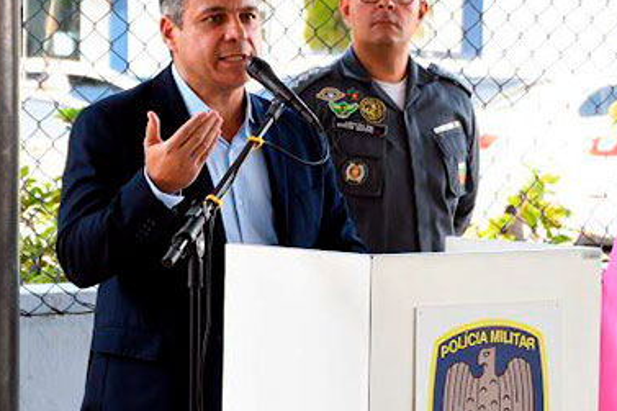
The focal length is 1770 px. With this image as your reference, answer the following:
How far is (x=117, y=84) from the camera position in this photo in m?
7.31

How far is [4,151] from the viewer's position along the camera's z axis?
385cm

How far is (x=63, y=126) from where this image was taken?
23.7 ft

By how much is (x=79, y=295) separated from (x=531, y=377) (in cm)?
192

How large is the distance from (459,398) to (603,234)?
3295 millimetres

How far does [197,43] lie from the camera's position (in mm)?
3600

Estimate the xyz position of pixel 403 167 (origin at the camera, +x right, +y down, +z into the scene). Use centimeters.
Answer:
(25, -10, 459)

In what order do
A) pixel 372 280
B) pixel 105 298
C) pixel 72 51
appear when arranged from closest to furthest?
pixel 372 280
pixel 105 298
pixel 72 51

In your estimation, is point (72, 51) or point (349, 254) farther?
point (72, 51)

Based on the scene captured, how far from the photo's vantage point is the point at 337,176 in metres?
4.51

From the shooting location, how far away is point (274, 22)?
443 inches

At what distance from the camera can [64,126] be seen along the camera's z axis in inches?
272

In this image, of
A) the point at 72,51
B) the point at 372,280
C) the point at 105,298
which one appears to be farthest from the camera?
the point at 72,51

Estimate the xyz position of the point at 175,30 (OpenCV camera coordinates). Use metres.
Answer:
(-0.27, -0.36, 3.65)

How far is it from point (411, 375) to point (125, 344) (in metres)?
0.89

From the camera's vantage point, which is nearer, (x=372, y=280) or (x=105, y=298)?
(x=372, y=280)

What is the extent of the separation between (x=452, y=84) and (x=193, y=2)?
1391 millimetres

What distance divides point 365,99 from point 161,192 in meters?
1.38

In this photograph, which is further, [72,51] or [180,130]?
[72,51]

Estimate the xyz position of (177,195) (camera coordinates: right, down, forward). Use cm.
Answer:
(-25, -2, 335)

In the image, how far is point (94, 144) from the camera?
3.62 metres

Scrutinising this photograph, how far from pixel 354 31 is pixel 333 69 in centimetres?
12

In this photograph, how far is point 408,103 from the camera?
4659 mm
